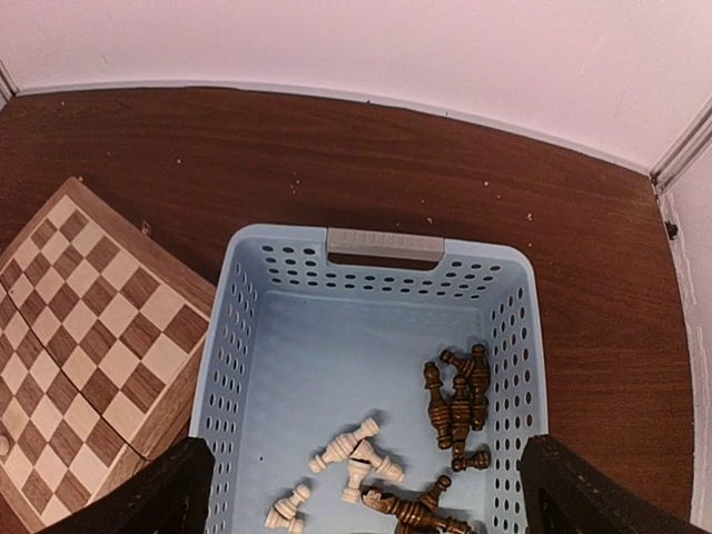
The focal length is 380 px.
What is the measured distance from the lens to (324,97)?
44.3 cm

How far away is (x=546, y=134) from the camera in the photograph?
452mm

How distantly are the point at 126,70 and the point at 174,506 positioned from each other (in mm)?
613

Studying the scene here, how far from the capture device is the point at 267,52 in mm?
422

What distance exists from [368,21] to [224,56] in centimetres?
20.1

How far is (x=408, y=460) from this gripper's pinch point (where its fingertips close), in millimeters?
193

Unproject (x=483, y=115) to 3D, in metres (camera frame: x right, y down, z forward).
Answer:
(0.161, -0.197, 0.456)

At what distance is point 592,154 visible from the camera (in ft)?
1.49

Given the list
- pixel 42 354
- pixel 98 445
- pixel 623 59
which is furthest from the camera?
pixel 623 59

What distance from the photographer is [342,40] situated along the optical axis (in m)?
0.40

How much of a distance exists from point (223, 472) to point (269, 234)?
16.6 centimetres

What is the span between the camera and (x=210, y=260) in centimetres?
32.7

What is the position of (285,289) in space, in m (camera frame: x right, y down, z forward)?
(-0.063, 0.021, 0.308)

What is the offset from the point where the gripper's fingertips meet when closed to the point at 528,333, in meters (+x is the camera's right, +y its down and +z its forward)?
(0.110, -0.008, 0.141)

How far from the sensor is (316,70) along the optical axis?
0.44 metres

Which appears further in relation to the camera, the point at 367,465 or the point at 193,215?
the point at 193,215

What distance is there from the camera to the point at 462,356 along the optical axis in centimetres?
29.8

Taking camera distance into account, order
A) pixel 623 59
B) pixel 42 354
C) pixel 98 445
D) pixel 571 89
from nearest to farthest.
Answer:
pixel 98 445 → pixel 42 354 → pixel 623 59 → pixel 571 89

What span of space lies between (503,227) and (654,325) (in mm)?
210

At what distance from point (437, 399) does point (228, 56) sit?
473 millimetres

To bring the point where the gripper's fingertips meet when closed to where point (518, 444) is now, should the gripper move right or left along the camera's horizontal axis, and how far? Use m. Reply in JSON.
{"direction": "right", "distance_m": 0.105}

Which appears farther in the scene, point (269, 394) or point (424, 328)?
point (424, 328)

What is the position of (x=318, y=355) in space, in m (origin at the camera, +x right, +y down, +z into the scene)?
(-0.034, 0.072, 0.292)

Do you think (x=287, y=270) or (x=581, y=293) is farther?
(x=581, y=293)

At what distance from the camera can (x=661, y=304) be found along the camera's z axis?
1.103 ft

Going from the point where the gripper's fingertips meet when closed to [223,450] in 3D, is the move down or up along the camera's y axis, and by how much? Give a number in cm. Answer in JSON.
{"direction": "down", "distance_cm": 7.1}

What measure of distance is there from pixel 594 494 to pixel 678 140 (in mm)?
578
